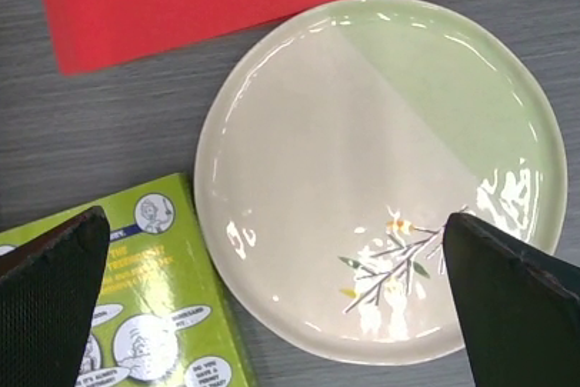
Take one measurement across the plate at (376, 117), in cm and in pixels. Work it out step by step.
Actual size ≈ 21.0 cm
Edges: (248, 310), (502, 45)
Apparent size = sqrt((502 - 248)^2 + (310 - 45)^2) = 367 px
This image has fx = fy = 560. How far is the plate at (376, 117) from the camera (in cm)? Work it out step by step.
Depth = focal length * actual size / apparent size = 560 * 21.0 / 367 = 32.0 cm
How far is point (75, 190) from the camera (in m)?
0.343
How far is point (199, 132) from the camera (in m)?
0.340
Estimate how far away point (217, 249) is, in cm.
32.3
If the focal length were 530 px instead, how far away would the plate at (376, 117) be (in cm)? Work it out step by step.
Depth = focal length * actual size / apparent size = 530 * 21.0 / 367 = 30.3 cm
